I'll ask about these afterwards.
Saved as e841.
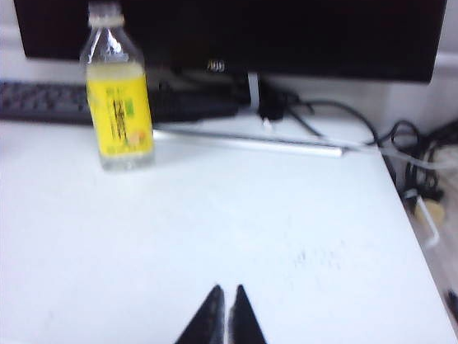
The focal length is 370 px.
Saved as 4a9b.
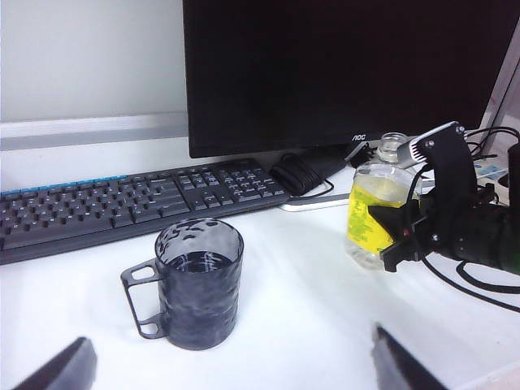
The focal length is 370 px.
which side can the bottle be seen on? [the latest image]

right

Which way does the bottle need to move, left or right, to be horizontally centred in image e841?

right

